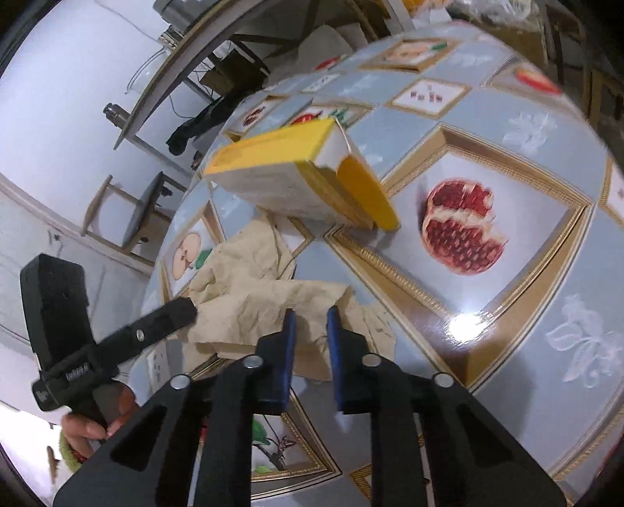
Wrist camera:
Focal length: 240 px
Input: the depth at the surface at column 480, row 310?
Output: 9.3 cm.
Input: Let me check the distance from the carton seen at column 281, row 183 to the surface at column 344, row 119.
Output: 14.5 cm.
